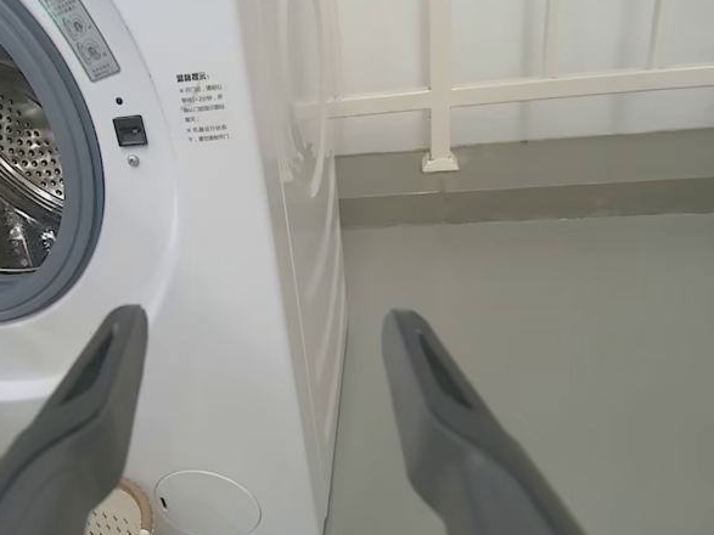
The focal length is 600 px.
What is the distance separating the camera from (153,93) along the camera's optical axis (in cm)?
37.6

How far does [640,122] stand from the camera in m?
1.306

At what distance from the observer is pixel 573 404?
0.790 m

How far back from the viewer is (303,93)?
56.1 centimetres

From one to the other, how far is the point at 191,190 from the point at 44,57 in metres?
0.135

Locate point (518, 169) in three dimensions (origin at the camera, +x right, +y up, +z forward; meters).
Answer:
(0.307, 0.190, 1.227)

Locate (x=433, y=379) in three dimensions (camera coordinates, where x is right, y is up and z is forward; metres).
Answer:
(0.010, -0.016, 0.091)

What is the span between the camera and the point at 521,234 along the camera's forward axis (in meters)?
1.154

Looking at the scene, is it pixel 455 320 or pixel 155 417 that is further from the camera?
pixel 455 320

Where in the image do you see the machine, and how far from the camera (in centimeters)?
(224,215), 40.6 centimeters

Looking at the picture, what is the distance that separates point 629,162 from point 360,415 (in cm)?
76.4

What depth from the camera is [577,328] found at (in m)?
0.915

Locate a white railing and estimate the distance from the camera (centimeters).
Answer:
[625, 82], 114.0 centimeters

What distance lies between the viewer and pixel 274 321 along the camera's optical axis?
452mm

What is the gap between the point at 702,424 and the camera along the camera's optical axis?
75.3 cm

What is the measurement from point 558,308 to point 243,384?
60.9 cm

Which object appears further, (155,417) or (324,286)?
(324,286)

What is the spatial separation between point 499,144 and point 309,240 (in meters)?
0.874

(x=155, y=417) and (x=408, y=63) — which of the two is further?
(x=408, y=63)
